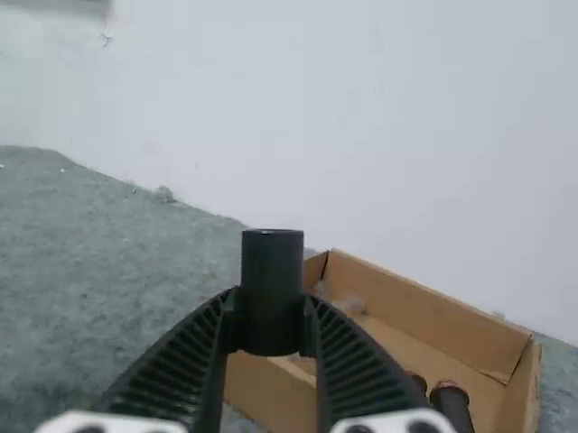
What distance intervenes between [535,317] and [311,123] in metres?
0.309

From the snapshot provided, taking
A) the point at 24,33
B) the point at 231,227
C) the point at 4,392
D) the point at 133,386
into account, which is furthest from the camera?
the point at 24,33

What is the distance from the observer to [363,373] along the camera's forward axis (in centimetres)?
8.9

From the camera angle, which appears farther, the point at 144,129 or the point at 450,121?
the point at 144,129

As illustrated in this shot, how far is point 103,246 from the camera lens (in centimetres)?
38.9

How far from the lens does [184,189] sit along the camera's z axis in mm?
567

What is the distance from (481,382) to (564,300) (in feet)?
0.507

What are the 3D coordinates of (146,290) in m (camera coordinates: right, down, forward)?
(-0.122, 0.060, 0.330)

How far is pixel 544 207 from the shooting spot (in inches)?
15.13

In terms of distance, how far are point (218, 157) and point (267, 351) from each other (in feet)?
1.437

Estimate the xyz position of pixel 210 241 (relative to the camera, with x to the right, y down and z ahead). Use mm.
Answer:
(-99, 28, 467)

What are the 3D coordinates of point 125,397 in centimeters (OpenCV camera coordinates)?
(-3.4, 3.5, 8.0)

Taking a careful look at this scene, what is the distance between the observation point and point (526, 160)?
38.2 centimetres

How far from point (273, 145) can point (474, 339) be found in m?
0.303

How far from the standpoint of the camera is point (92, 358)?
246 millimetres

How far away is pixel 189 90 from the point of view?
529mm

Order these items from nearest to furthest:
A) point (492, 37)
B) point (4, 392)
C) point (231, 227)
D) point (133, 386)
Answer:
point (133, 386)
point (4, 392)
point (492, 37)
point (231, 227)

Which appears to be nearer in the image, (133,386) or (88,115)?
(133,386)

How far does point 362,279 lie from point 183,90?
0.346 metres

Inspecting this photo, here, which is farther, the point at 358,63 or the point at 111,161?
the point at 111,161

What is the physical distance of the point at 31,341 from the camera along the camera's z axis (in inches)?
9.68

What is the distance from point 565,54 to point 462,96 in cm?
8.8

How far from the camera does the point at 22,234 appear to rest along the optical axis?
374mm
